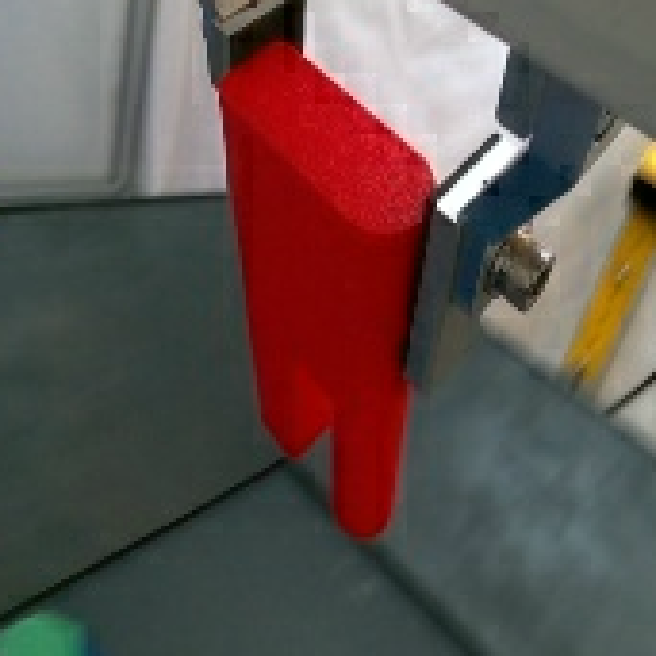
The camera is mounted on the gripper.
If I'm looking through this camera, how far away is pixel (51, 285) (cm)?
45.0
Pixel (481, 220) or pixel (97, 285): which one is farther away from the camera?
pixel (97, 285)
What distance is there between pixel (51, 285) and pixel (481, 220) (cm)?
42.1
Please report the distance between the lens and pixel (362, 611). In cm, please.
50.5
